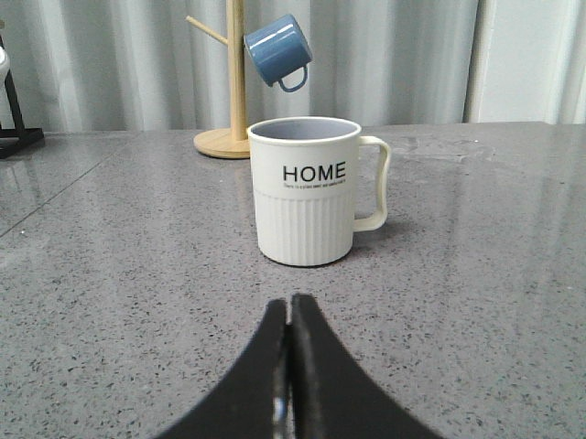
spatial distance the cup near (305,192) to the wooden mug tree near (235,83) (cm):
35.2
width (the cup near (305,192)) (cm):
10.5
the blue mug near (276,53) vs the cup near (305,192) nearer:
cup
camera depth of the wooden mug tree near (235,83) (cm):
60.9
